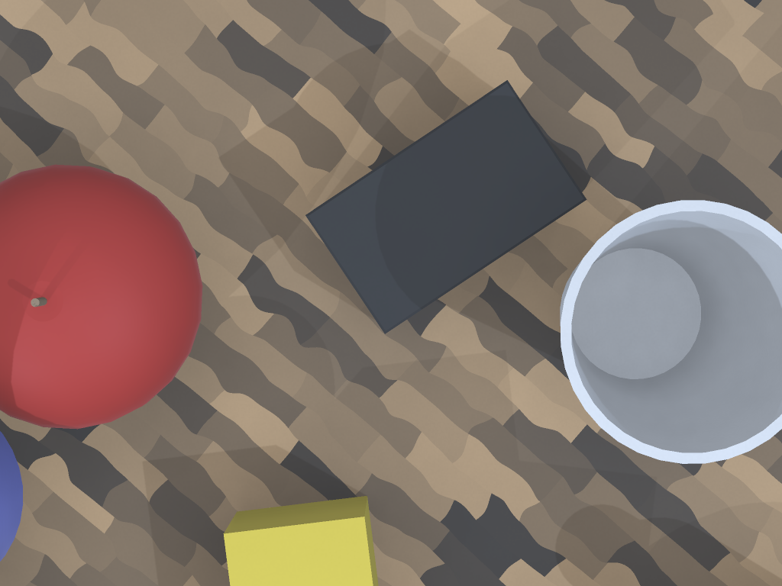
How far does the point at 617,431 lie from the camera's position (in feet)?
1.464

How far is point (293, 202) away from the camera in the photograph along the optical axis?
0.557 metres

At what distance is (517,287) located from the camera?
558 millimetres

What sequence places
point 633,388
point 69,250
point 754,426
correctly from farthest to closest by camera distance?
point 633,388
point 69,250
point 754,426

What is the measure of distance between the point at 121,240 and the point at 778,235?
19.2 centimetres

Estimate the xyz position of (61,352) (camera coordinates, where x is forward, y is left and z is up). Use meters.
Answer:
(0.484, 0.098, -0.018)

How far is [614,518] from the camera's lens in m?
0.560

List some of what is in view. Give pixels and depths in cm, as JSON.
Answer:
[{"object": "box", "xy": [446, 207], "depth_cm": 51.4}]

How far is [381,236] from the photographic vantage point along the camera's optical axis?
51.4cm

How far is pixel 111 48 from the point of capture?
1.824 ft

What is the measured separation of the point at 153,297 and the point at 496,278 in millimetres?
127

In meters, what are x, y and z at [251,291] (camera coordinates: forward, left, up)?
(0.559, 0.048, 0.000)

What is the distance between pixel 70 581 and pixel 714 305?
0.239m

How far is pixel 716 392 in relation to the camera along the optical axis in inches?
19.69

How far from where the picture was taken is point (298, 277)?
558 mm

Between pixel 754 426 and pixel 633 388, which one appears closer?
pixel 754 426

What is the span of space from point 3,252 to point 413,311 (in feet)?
0.419
